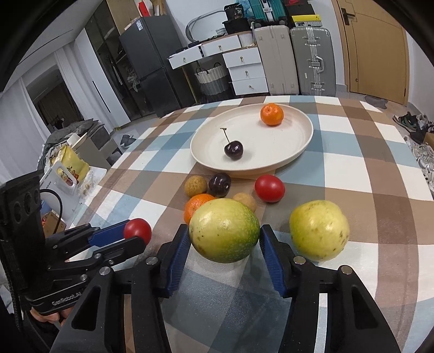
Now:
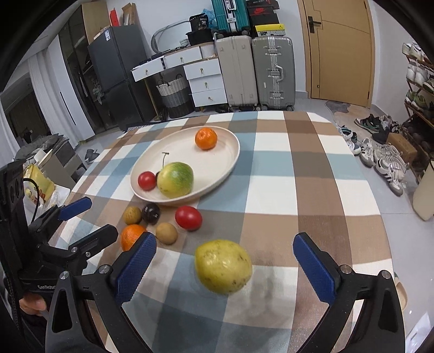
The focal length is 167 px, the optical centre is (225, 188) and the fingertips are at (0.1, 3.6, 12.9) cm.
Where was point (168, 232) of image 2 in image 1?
[249, 201]
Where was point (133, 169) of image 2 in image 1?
[192, 140]
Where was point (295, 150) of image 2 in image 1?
[358, 134]
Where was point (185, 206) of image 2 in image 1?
[266, 175]
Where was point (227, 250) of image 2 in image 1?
[329, 212]
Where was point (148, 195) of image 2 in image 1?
[217, 164]
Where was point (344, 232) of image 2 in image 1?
[410, 213]
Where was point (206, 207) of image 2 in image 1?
[283, 180]
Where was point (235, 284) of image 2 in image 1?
[334, 250]
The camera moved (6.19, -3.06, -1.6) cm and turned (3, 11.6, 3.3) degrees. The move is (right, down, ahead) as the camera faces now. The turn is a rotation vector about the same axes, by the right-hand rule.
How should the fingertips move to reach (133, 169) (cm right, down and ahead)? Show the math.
Match in image 1: (192, 140)
Lens distortion: too large to triangulate
Depth by eye ≈ 30.2 cm
Right of the camera ≈ -18.6 cm
Down from the camera ≈ -3.9 cm
From the fingertips = (right, down, depth) - fingertips = (-18.6, -3.9, 30.2) - (0.1, 3.6, 12.9) = (-18.7, -7.5, 17.3) cm
Between the fingers? no
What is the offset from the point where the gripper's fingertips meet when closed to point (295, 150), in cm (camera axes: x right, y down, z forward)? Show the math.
Match in image 1: (358, 134)
Lens distortion: too large to triangulate
Depth by eye ≈ 29.8 cm
Right of the camera ≈ 13.7 cm
Down from the camera ≈ -7.3 cm
From the fingertips = (right, down, depth) - fingertips = (13.7, -7.3, 29.8) - (0.1, 3.6, 12.9) = (13.6, -10.9, 16.9) cm
Between the fingers? no
